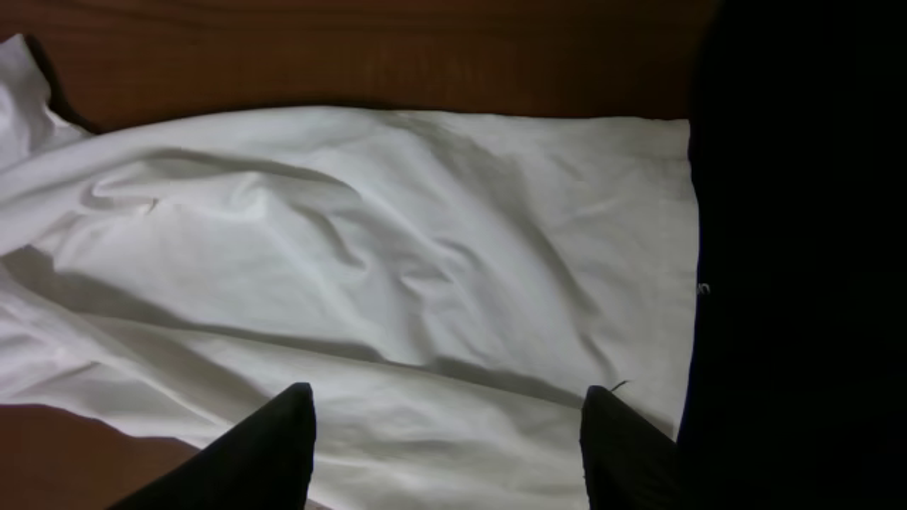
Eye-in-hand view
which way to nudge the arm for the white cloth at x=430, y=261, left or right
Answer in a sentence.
Horizontally, the white cloth at x=430, y=261 is offset from the gripper to the left.
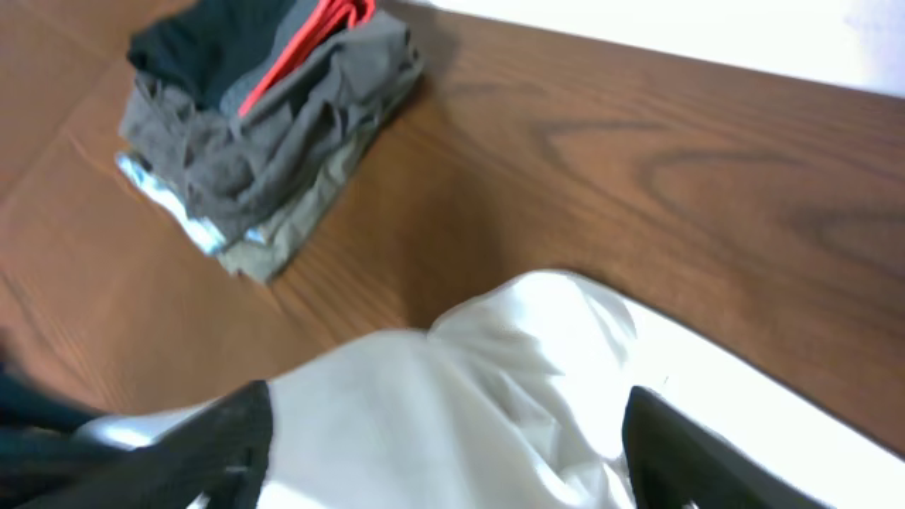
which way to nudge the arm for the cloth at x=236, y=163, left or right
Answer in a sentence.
Horizontally, the cloth at x=236, y=163 is offset from the gripper to the left.
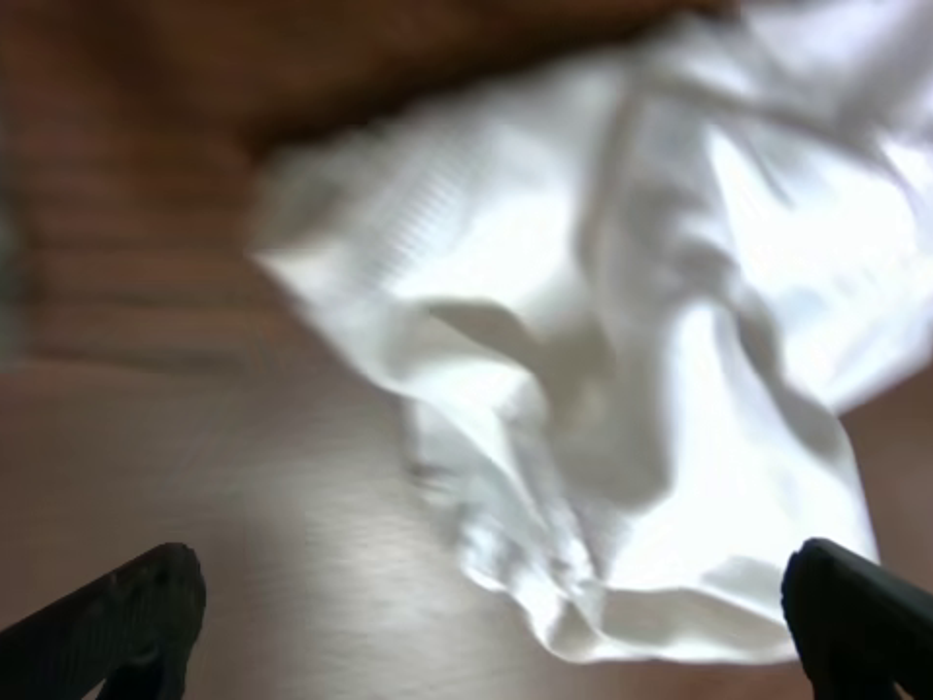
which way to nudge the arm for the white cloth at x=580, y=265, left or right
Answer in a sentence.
Horizontally, the white cloth at x=580, y=265 is offset from the gripper to the right.
